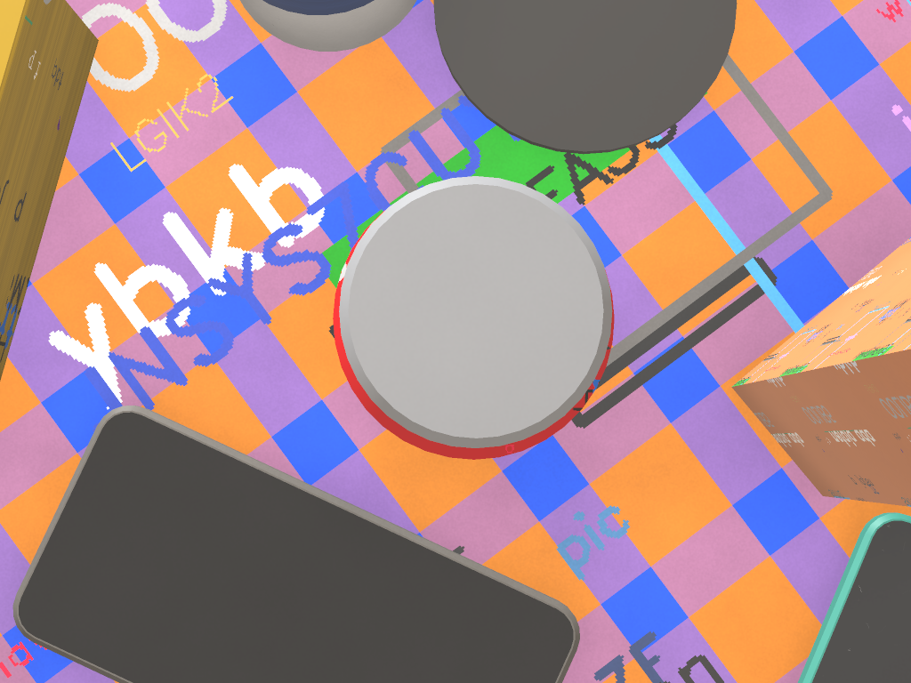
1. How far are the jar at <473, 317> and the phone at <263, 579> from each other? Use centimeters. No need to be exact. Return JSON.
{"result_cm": 16}
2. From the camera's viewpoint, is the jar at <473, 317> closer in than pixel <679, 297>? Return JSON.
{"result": true}
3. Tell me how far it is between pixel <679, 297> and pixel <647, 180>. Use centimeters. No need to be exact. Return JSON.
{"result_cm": 4}
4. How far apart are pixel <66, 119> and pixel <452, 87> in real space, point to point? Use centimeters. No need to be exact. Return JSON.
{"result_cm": 11}
